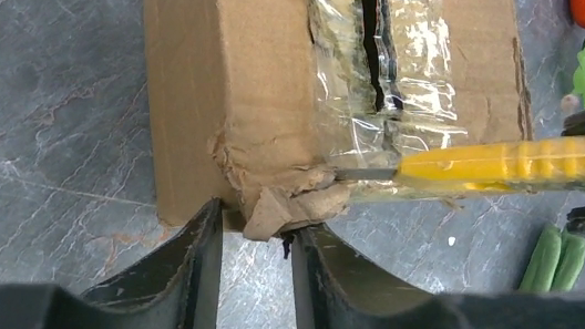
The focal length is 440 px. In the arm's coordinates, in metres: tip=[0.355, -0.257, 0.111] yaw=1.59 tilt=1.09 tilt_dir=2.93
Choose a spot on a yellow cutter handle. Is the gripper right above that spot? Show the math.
Yellow cutter handle: pixel (501, 167)
Going straight down, the gripper lands at: (185, 218)
Offset right in the image ~ 0.022 m
Offset up in the image ~ 0.006 m
Image right, in the arm's axes = (cos(yaw), sin(yaw)) = (cos(1.59), sin(1.59)) = (-0.019, 1.000)
Image up, in the arm's axes = (-sin(yaw), cos(yaw)) = (-1.000, -0.019)
Move = offset right * image right + offset up * image up = 0.022 * (-0.019, 1.000) + 0.006 * (-1.000, -0.019) = (-0.006, 0.022) m
Goal = tip + move = (0.355, -0.257) + (-0.006, 0.022) = (0.349, -0.235) m
Distance to move = sqrt((-0.006)**2 + 0.022**2) = 0.023 m
Lined up (within 0.02 m)? 0.023 >= 0.02, so no
